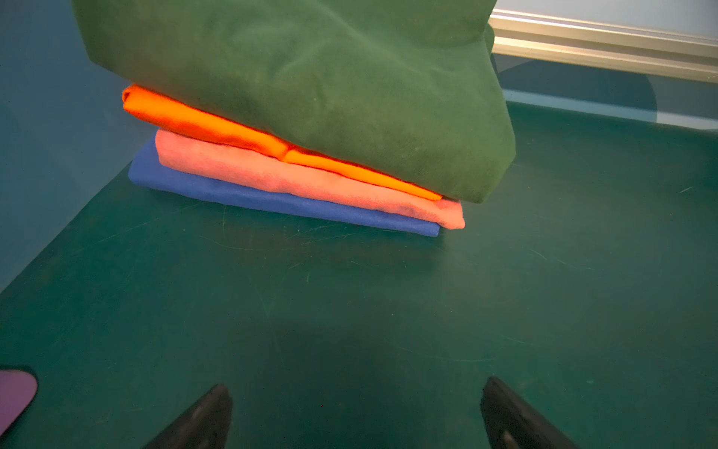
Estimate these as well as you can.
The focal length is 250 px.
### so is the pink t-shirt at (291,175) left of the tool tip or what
Yep

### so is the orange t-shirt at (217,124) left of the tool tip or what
Yep

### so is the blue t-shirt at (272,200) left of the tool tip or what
Yep

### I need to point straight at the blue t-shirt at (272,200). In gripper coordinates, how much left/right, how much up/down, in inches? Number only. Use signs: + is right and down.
(-2.4, -0.8)

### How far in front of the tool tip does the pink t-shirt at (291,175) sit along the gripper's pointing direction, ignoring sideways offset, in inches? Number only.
4.4

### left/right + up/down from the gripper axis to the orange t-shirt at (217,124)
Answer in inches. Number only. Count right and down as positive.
(-3.3, -2.9)

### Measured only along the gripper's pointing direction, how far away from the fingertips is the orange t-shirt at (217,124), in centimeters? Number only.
10.8

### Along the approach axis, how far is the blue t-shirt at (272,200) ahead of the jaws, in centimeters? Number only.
12.0

